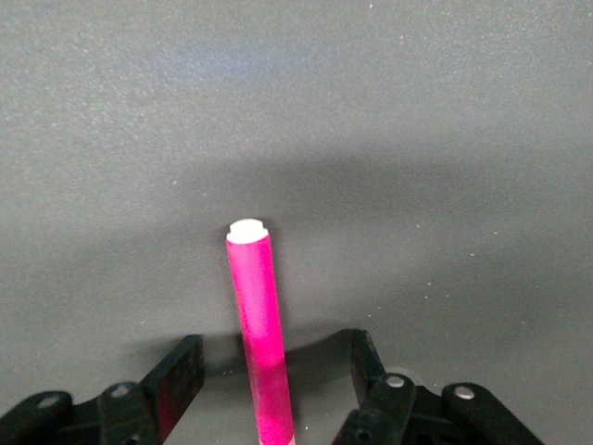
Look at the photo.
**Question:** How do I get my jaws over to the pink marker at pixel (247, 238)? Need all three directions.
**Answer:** Left by 1 centimetre, up by 6 centimetres and back by 3 centimetres

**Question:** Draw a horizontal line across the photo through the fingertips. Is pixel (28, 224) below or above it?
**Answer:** Above

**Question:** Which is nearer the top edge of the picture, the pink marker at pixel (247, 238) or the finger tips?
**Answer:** The pink marker at pixel (247, 238)

